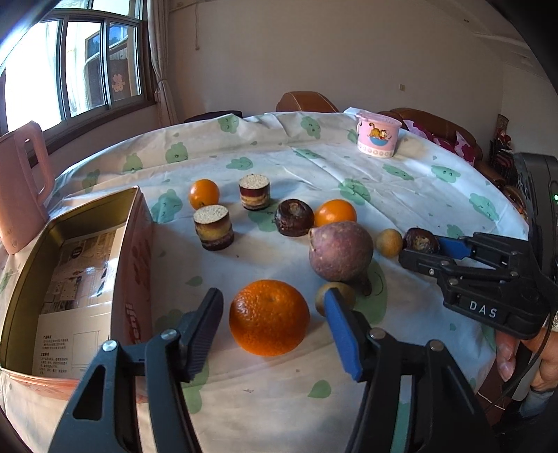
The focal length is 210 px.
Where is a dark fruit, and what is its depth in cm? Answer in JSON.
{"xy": [420, 240], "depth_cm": 15.9}
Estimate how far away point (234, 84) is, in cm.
190.7
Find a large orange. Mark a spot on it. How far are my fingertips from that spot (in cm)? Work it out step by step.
Where the fingertips would meet: at (272, 294), depth ~ 13.1 cm
Large orange: at (269, 317), depth ~ 9.8 cm
Ahead = object depth - fingertip depth = 9.8 - 13.1 = -3.3 cm
Right of the fingertips ~ -0.2 cm
Down from the fingertips ~ 0.3 cm
Straight-line distance = sqrt(ahead**2 + right**2 + down**2) = sqrt((-3.3)**2 + (-0.2)**2 + 0.3**2) = 3.3 cm
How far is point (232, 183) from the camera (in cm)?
27.2
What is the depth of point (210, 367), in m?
0.108
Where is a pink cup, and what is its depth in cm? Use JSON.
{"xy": [378, 134], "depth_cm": 35.6}
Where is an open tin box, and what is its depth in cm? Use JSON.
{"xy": [136, 251], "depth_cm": 14.3}
